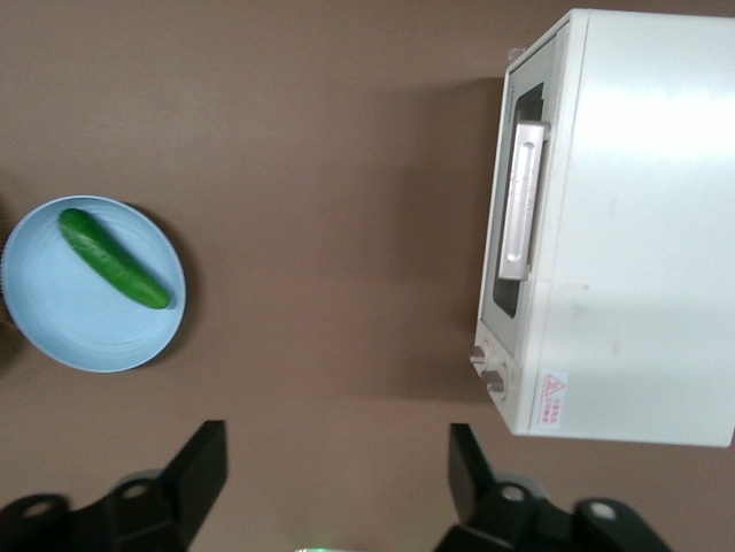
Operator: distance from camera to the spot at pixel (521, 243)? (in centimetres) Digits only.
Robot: 38.1
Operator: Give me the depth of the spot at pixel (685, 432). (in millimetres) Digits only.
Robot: 398
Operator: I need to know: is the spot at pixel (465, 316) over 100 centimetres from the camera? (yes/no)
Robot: No
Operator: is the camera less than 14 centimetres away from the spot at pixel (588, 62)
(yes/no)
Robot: No
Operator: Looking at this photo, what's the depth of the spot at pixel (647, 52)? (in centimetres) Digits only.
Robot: 33.6
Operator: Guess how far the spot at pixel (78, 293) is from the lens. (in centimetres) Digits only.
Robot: 56.9
